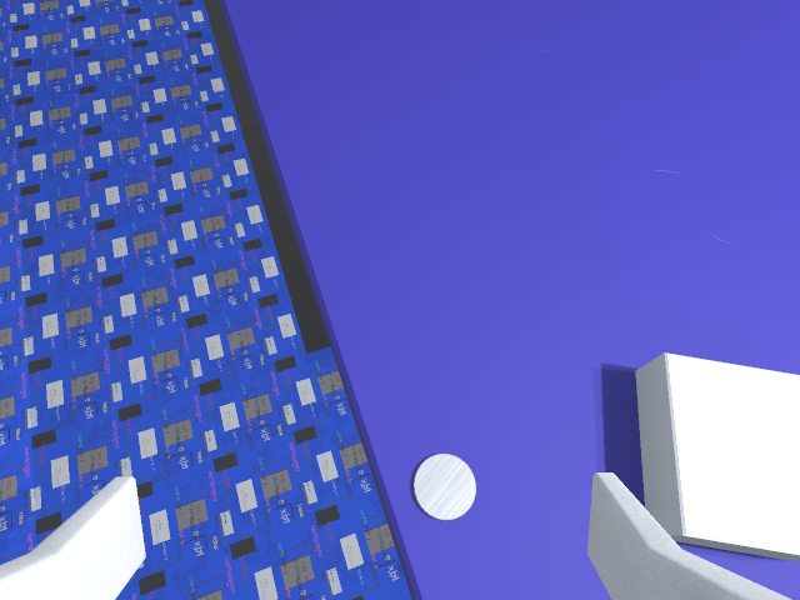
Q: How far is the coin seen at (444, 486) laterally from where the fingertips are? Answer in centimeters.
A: 2.5 to the right
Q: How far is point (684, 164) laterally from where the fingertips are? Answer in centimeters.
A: 16.5 to the right
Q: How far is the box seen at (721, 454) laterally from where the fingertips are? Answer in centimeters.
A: 12.3 to the right
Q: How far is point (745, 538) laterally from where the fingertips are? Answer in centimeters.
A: 12.4 to the right
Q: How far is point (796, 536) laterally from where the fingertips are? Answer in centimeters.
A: 14.2 to the right
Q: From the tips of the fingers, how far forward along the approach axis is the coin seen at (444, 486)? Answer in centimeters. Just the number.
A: 6.1
